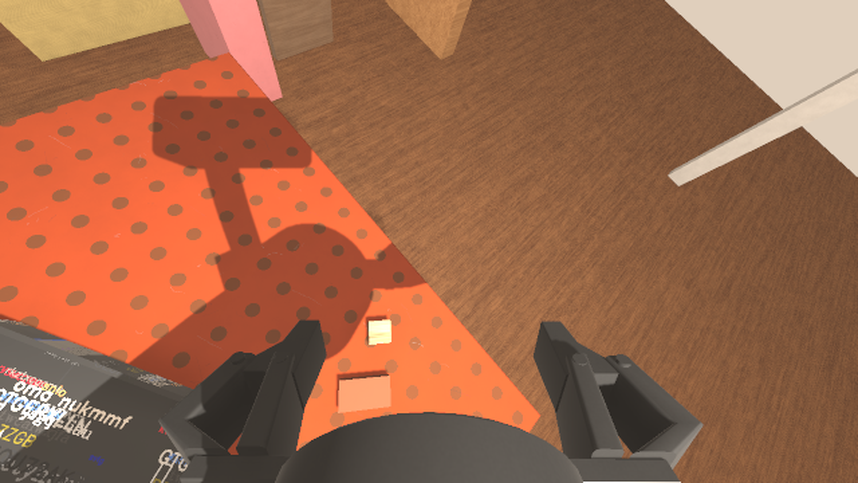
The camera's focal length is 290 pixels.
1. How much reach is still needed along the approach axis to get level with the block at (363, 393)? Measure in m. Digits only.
0.134
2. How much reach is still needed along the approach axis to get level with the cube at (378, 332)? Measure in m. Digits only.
0.186
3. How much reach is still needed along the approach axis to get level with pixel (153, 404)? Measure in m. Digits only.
0.106
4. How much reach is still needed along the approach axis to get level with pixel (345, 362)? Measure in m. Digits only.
0.171
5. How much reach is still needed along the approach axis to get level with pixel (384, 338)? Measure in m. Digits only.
0.181
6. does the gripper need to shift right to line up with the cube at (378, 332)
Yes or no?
no
